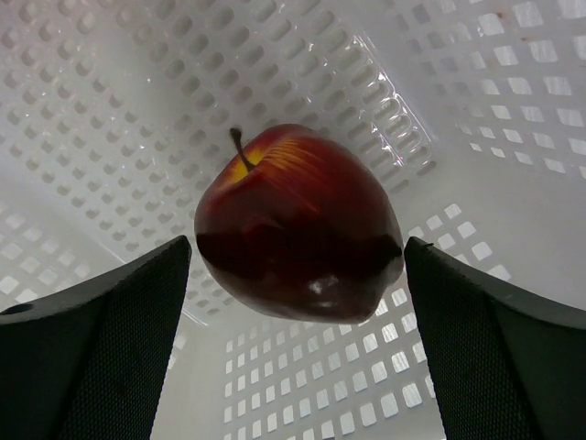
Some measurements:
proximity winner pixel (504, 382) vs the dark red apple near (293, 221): Pixel (504, 382)
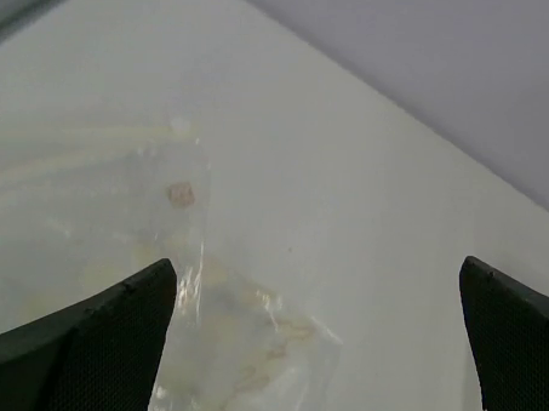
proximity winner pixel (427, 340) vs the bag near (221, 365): The bag near (221, 365)
